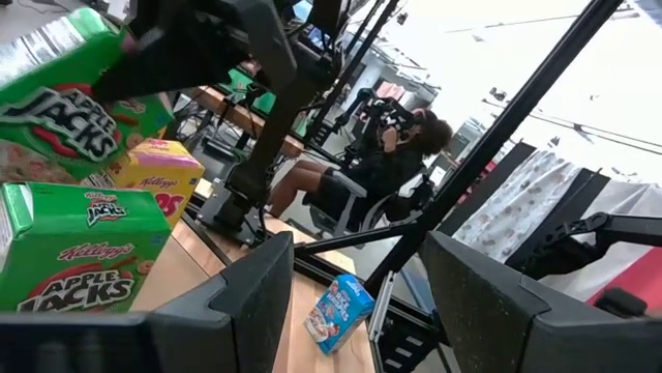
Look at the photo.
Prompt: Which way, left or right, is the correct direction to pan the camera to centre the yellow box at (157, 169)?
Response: left

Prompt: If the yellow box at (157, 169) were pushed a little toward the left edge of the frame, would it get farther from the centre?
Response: yes

